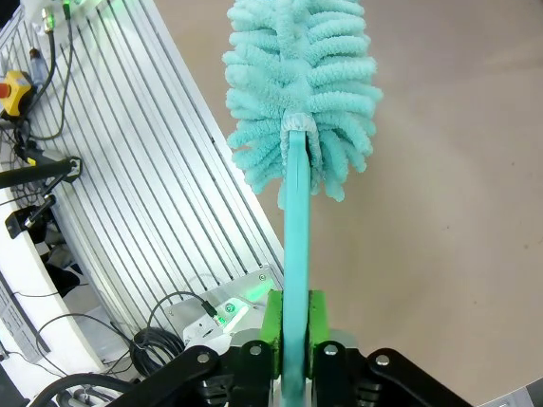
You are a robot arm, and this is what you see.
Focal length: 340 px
Question: How far back from the lens is the spot at pixel x=142, y=132, in meters? Just the number.
Answer: 0.565

Question: Pick the farther one: the teal handle at x=297, y=222 or the spot at pixel x=354, y=357.
Answer: teal handle at x=297, y=222

Question: Tell me: the spot at pixel x=167, y=5 or the spot at pixel x=472, y=122, which is nearer the camera?
Answer: spot at pixel x=472, y=122

Question: If you stretched a string from the spot at pixel x=354, y=357 straight to the teal handle at x=297, y=222, how long would it be, in meters? Just the number.
Answer: 0.051

Question: Which object, the spot at pixel x=216, y=103 or the spot at pixel x=173, y=238, has more distance to the camera?
Answer: spot at pixel x=173, y=238

Question: How far back from the lens is the spot at pixel x=1, y=170, in meters? Just the number.
Answer: 0.572

